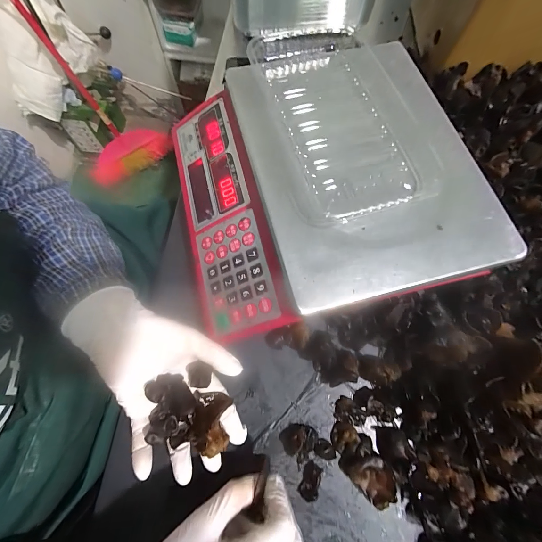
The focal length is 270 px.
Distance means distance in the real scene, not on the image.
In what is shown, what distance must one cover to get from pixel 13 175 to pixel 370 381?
41.5cm

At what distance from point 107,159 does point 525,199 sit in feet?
4.93

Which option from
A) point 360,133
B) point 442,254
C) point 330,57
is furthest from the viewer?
point 330,57

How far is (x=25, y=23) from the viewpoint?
84.1cm

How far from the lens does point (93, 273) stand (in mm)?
257

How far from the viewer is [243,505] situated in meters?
0.22

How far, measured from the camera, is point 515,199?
0.32m

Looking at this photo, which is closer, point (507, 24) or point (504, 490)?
point (504, 490)

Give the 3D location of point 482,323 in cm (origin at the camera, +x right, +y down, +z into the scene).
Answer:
(23.0, 5.7, 29.3)

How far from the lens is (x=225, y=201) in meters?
0.31

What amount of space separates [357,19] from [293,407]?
0.59 m

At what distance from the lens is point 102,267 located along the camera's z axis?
265mm

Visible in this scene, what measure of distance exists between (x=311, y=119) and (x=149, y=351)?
0.28 meters

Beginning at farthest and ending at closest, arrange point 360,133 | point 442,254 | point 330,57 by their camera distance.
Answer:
1. point 330,57
2. point 360,133
3. point 442,254

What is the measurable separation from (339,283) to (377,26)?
0.54 metres

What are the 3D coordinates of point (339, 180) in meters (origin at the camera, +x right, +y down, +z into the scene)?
(0.066, -0.087, 0.261)

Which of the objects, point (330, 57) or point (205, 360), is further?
point (330, 57)

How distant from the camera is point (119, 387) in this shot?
24.2 cm

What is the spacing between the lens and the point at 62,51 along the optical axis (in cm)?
90.0

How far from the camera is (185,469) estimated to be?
238 mm

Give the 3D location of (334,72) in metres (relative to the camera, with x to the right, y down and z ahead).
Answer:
(0.073, -0.226, 0.308)

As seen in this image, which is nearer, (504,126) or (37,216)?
(37,216)

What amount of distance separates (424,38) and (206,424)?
655 mm
